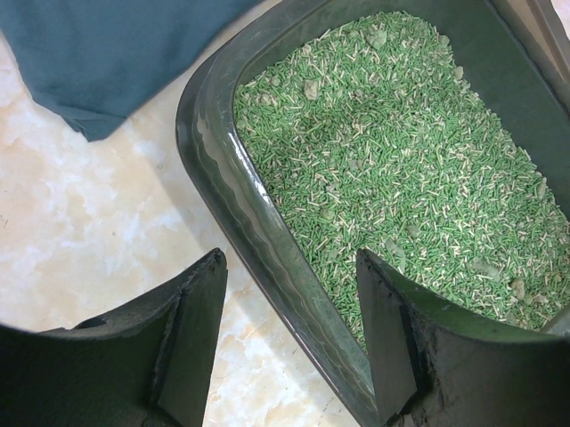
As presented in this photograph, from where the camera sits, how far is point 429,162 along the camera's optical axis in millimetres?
289

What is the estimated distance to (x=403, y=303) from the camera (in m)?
0.09

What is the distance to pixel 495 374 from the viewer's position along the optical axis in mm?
51

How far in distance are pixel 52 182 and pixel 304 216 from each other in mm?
196

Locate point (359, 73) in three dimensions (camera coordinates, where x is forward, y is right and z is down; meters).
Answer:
(0.281, 0.057, -0.114)

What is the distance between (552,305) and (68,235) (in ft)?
1.29

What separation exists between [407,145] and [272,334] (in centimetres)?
18.9

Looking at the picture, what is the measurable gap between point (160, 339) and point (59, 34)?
0.861ft

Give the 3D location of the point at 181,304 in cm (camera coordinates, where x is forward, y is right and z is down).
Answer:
(8.9, -2.8, 2.3)

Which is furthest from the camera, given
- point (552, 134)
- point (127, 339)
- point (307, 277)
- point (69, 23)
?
point (552, 134)

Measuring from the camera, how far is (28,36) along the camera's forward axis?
235 mm

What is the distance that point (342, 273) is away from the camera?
0.26 m

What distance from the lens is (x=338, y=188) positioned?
0.27 metres

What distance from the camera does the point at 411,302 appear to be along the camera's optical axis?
0.293 ft

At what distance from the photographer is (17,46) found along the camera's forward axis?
23.5 centimetres

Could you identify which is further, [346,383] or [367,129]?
[367,129]

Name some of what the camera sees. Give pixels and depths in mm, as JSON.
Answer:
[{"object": "teal cloth", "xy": [107, 53], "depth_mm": 250}]

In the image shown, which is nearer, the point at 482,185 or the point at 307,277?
the point at 307,277
